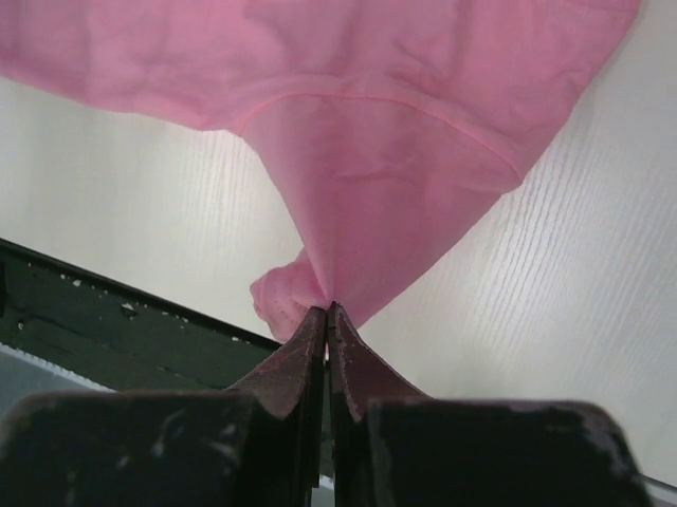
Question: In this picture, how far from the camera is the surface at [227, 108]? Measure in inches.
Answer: 12.1 inches.

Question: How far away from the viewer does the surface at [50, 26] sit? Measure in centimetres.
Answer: Close to 33.4 centimetres.

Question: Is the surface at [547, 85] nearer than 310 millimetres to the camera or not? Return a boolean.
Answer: True

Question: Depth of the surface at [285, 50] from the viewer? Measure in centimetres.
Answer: 28.0 centimetres or so.

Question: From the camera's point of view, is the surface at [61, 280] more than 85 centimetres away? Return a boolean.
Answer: False

